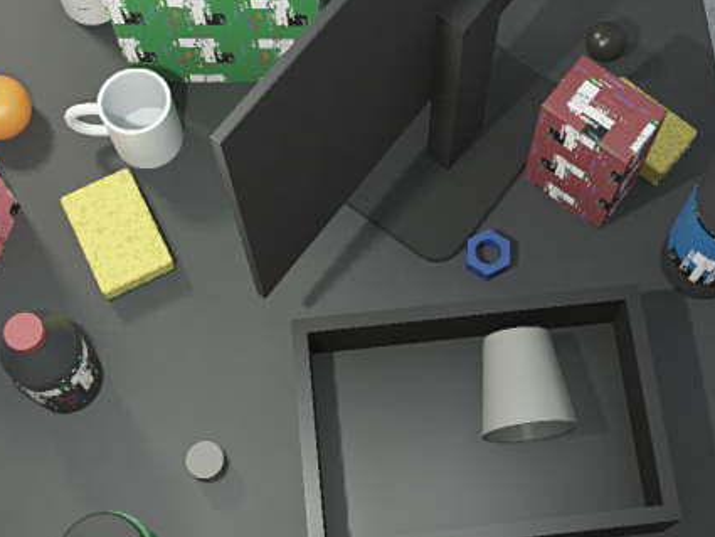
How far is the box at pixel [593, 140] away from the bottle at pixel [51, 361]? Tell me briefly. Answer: Close to 47.6 cm.
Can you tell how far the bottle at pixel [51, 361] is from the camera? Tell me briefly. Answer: Approximately 106.7 cm.
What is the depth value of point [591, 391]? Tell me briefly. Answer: I'd say 117.1 cm.
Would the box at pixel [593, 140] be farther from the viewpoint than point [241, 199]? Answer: Yep.
